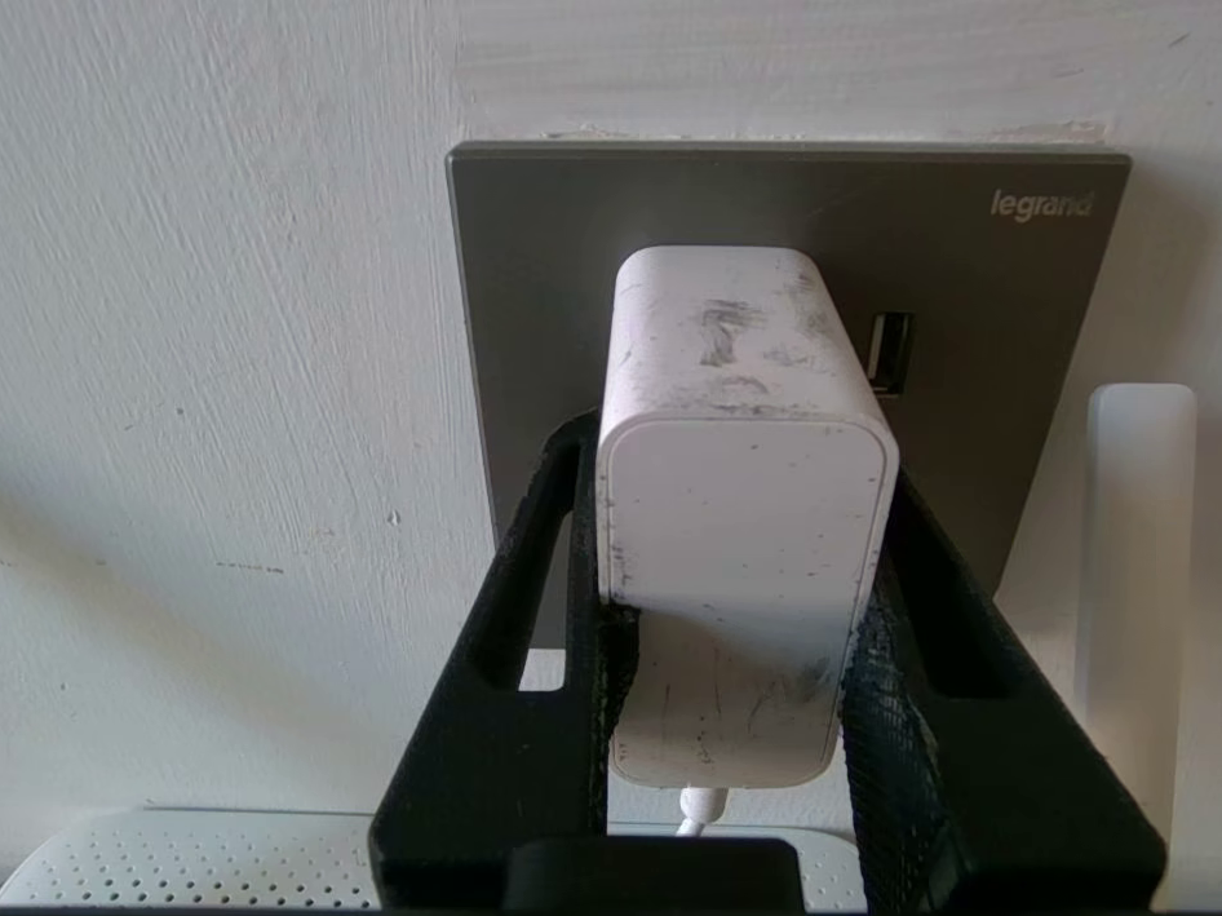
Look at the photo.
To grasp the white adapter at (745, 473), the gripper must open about 0.03 meters.
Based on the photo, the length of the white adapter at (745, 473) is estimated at 0.07 meters.
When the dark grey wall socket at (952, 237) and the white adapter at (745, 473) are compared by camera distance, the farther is the dark grey wall socket.
